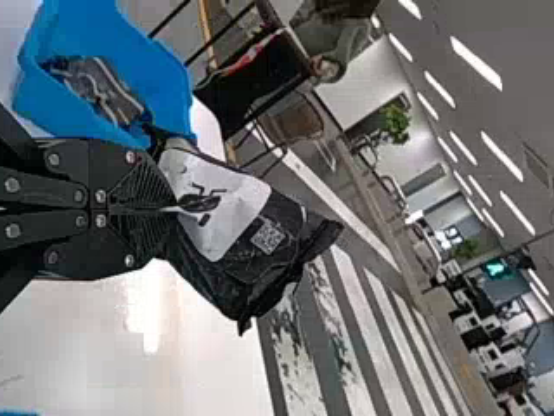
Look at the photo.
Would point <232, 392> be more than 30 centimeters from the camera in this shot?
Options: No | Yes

Yes

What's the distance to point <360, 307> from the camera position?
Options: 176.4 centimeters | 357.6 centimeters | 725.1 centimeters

357.6 centimeters

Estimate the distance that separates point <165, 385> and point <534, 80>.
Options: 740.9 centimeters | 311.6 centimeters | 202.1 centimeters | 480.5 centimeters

480.5 centimeters

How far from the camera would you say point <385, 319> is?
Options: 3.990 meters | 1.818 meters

3.990 meters

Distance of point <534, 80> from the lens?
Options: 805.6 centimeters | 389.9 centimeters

389.9 centimeters

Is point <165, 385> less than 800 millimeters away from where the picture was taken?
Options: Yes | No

Yes

